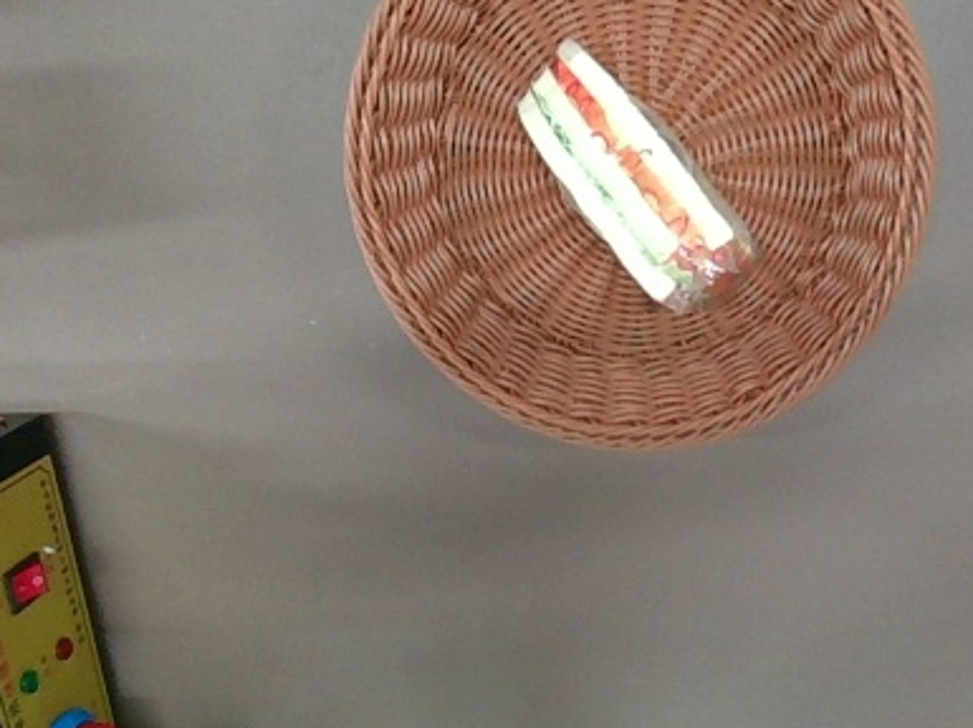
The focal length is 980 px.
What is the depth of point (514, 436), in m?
0.594
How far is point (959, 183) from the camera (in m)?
0.537
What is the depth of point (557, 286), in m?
0.551
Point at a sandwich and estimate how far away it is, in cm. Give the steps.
Position in the image: (638, 180)
Opposite edges: (580, 214), (668, 143)
Span in pixels = √((668 − 580)² + (214 − 143)²) = 113 px
Physical span ≈ 5.2 cm
Distance from the camera = focal length × physical span / span in pixels = 980 × 5.2 / 113 = 45.1 cm
